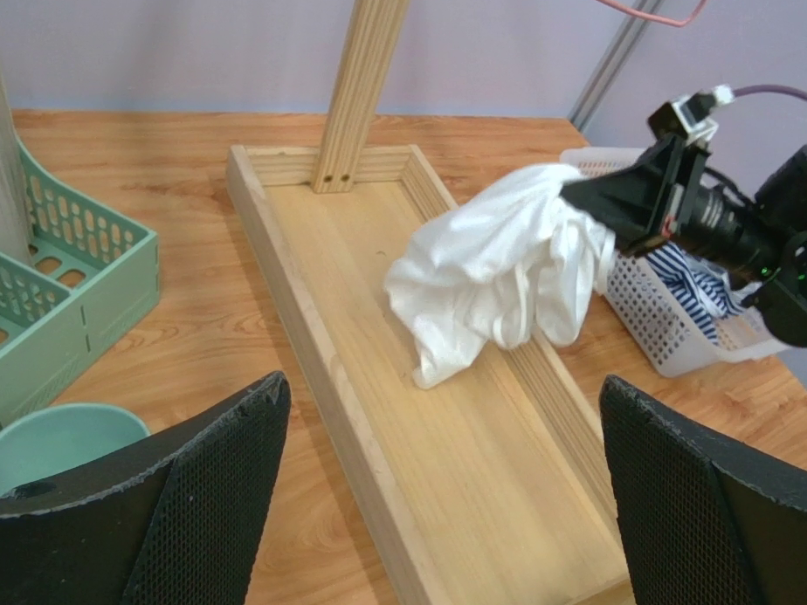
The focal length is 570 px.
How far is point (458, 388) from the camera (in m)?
0.57
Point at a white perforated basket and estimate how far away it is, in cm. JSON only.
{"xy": [677, 346], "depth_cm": 64.5}
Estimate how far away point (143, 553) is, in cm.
7.8
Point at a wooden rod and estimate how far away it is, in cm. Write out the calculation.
Location: (339, 165)
Endpoints: (335, 86), (379, 97)
Size in pixels = √((379 − 335)² + (97 − 86)²) = 45 px
Physical size ≈ 4.7 cm
Depth = focal length × physical size / size in pixels = 570 × 4.7 / 45 = 59.5 cm
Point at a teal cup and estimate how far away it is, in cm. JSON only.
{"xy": [72, 433], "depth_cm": 38.4}
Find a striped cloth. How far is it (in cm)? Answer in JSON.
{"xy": [696, 280], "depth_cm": 73.7}
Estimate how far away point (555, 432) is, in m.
0.57
